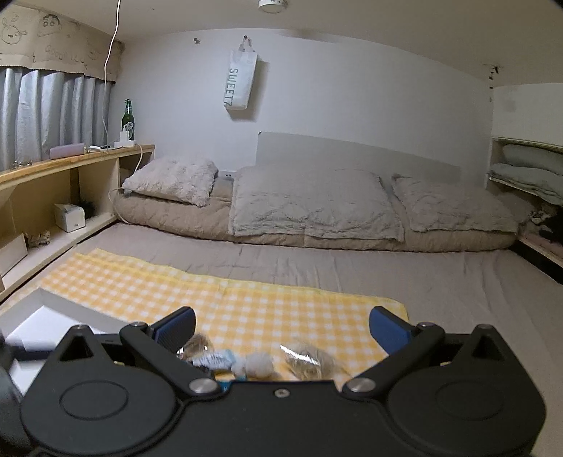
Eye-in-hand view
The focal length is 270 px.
Operator: Estimate the distance from the camera to the spot at pixel column 147, row 155. Answer in centimeters. Leave out the unit.
Robot: 125.3
Operator: Work out how far the spot at pixel column 477, row 100 is from the camera's viewpoint. Answer in centimeters. Leave out the unit.
Robot: 114.7
Operator: Find the distance between the spot at pixel column 303, row 360 and the camera. Answer in centimeters. Leave out the unit.
Robot: 42.6
